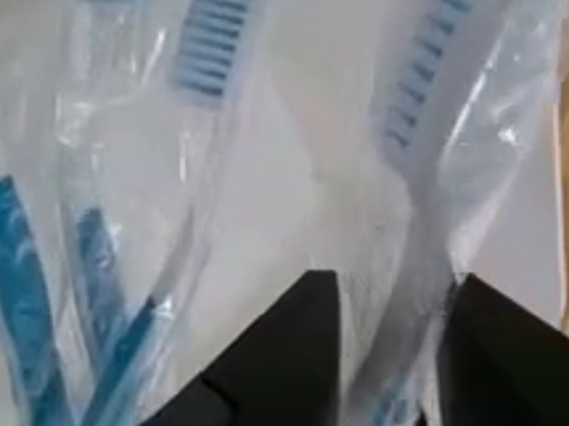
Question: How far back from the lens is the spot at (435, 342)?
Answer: 101mm.

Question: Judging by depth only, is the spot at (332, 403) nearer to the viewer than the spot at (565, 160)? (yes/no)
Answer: Yes.

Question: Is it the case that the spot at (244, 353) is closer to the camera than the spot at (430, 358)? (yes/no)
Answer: Yes.

